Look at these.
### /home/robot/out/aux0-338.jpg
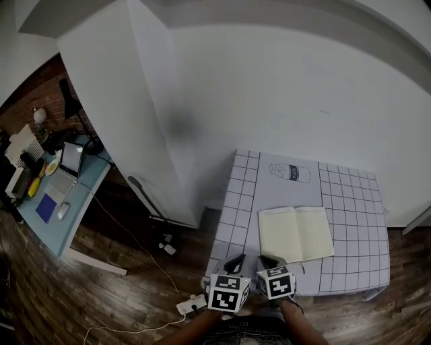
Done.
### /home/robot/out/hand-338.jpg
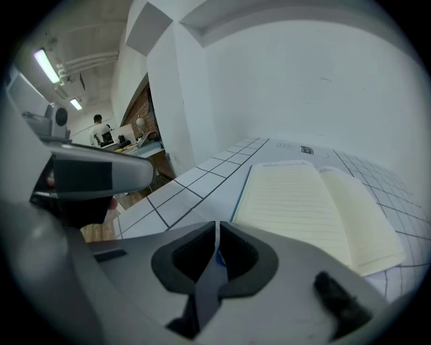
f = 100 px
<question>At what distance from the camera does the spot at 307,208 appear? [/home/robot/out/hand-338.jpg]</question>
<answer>115 millimetres.</answer>
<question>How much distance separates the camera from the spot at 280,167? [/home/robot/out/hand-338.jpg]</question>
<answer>219 millimetres.</answer>
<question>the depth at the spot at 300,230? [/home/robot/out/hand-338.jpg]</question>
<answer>92 millimetres.</answer>
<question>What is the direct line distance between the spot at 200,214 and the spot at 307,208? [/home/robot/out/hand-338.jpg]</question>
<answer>158 millimetres.</answer>
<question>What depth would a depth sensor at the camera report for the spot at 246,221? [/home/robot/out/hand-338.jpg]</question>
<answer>120 millimetres.</answer>
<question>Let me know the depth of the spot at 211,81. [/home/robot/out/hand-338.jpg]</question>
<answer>467 millimetres.</answer>
